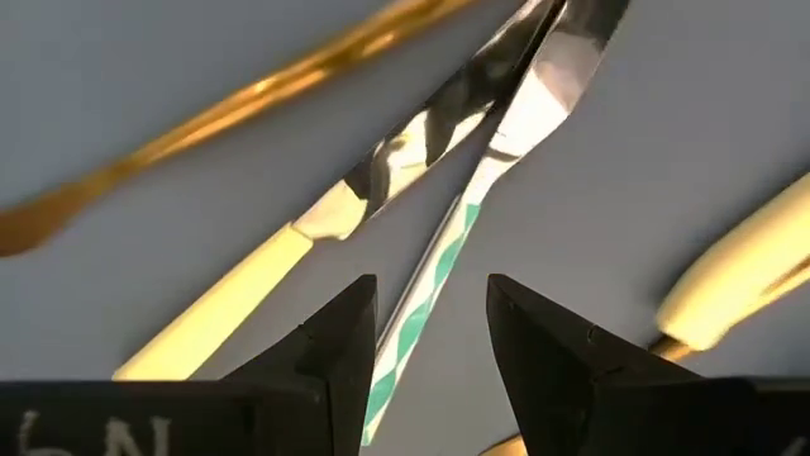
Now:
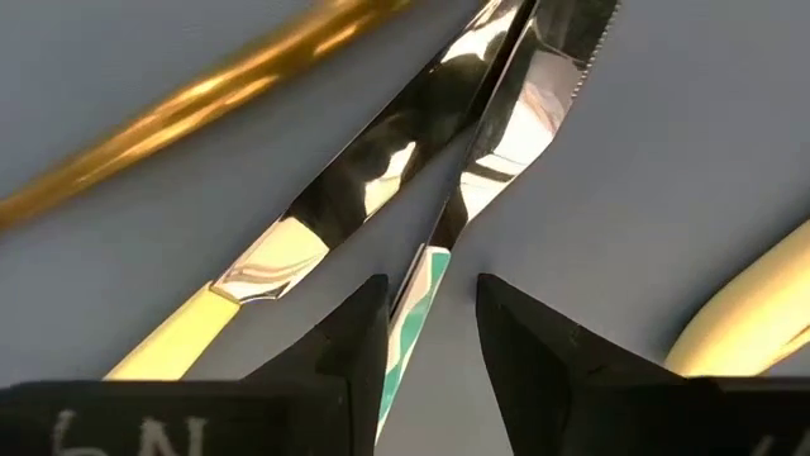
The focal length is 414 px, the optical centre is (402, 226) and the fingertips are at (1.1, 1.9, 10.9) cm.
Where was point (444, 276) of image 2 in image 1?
[474, 223]
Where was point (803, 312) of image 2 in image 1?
[790, 258]
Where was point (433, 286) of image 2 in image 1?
[465, 231]
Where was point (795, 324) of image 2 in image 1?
[779, 272]
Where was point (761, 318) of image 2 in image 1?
[746, 268]
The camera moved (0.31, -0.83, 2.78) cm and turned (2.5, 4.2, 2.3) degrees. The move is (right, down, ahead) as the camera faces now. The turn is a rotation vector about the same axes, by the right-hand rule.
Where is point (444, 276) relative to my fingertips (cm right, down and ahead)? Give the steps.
Match in image 1: (474, 223)
Lens distortion: small
Without the rotation = (474, 223) rotated by (-2.5, -4.2, -2.3) degrees = (443, 239)
Shift in y = 239 - 276 = -37 px
Pixels from centre = 239 - 226 = 13 px
Depth = (focal length · move down - pixels from centre · move ahead) / shift = (414 · (-0.83) - 13 · 2.78) / (-37) = (-343.62 - 36.14) / (-37) = -379.76 / (-37) = 10.3 cm
Right of the camera = (x - centre x) · depth / focal length = (444 - 402) · 10.3 / 414 = 1.0 cm
Down from the camera = (y - centre y) · depth / focal length = (276 - 226) · 10.3 / 414 = 1.2 cm
From the fingertips = (right, down, depth) - fingertips = (1.0, 1.2, 10.3) - (1.1, 1.9, 10.9) = (-0.1, -0.7, -0.6) cm
Would the fingertips close on that exact spot? yes
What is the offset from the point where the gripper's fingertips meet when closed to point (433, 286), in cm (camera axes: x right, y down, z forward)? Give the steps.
Match in image 1: (465, 231)
Lens distortion: small
Without the rotation = (465, 231) rotated by (-2.5, -4.2, -2.3) degrees = (435, 247)
Shift in y = 247 - 286 = -39 px
Pixels from centre = 247 - 226 = 21 px
Depth = (focal length · move down - pixels from centre · move ahead) / shift = (414 · (-0.83) - 21 · 2.78) / (-39) = (-343.62 - 58.38) / (-39) = -402 / (-39) = 10.3 cm
Right of the camera = (x - centre x) · depth / focal length = (433 - 402) · 10.3 / 414 = 0.8 cm
Down from the camera = (y - centre y) · depth / focal length = (286 - 226) · 10.3 / 414 = 1.5 cm
From the fingertips = (right, down, depth) - fingertips = (0.8, 1.5, 10.3) - (1.1, 1.9, 10.9) = (-0.3, -0.4, -0.6) cm
Would the fingertips close on that exact spot? yes
